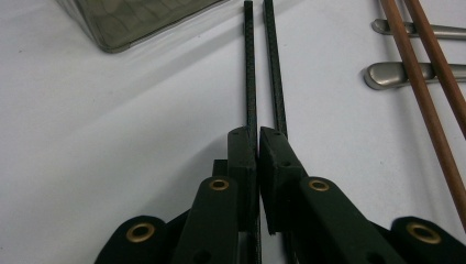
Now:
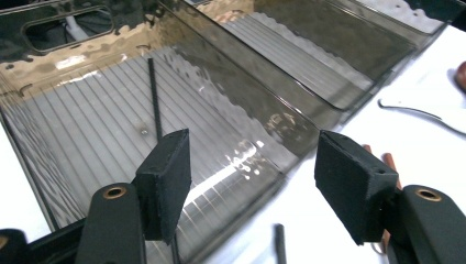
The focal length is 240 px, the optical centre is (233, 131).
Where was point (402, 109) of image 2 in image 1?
out of view
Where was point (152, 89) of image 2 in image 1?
out of view
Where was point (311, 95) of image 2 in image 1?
out of view
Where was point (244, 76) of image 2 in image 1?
out of view
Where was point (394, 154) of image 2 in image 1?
out of view
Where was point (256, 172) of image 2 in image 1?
out of view
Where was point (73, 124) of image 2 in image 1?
out of view
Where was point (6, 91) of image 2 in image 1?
out of view
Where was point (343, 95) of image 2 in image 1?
out of view
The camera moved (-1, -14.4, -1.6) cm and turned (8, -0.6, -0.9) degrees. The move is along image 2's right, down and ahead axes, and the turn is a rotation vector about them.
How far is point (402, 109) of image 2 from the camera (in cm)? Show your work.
Match in image 1: out of view, so can't triangulate
Depth: about 29.8 cm
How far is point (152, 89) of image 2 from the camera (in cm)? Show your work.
Match in image 1: out of view, so can't triangulate
Depth: about 26.7 cm
